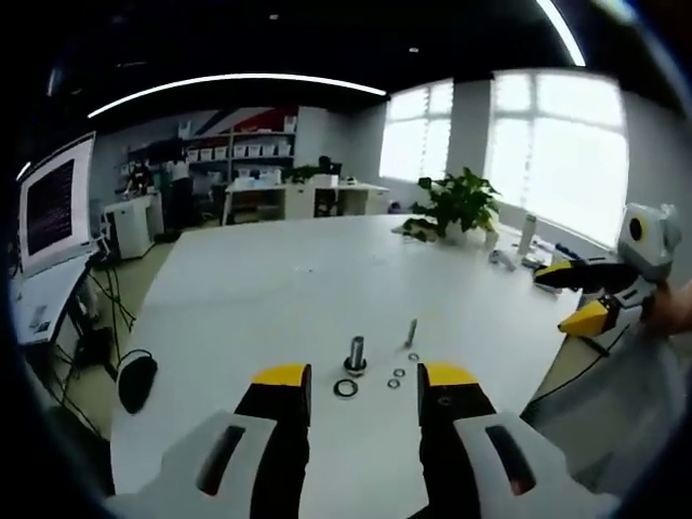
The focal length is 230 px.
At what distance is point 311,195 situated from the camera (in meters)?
2.946

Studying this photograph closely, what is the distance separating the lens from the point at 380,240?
36.72 inches

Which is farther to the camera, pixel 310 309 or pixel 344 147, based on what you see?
pixel 344 147

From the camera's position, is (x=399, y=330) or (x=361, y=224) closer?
(x=399, y=330)

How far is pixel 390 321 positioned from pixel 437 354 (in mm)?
121

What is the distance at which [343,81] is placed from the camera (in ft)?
10.065

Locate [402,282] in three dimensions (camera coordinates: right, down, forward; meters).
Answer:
(0.111, 0.051, 0.614)

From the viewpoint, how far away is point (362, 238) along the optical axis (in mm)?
948

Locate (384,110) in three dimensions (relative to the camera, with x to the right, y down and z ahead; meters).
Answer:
(0.451, -3.086, 3.863)

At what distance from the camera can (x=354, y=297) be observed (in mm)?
522

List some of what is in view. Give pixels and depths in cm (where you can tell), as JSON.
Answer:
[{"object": "white table", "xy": [270, 292], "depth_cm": 50.5}, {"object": "monitor", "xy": [54, 205]}, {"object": "loose bolt", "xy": [411, 330], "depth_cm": 37.0}, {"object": "potted plant", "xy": [460, 200], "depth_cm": 91.8}, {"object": "short threaded stud", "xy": [356, 351], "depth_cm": 30.5}, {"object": "large dark washer", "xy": [346, 388], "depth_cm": 29.5}]

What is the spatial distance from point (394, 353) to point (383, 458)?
19.3 cm

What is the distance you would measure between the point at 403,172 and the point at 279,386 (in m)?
4.067

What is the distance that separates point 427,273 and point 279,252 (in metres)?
0.486

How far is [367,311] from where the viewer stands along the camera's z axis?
1.561 feet

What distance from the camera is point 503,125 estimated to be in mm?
1921

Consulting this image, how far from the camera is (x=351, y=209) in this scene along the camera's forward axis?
3739 millimetres

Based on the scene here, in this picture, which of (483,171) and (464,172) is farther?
(483,171)
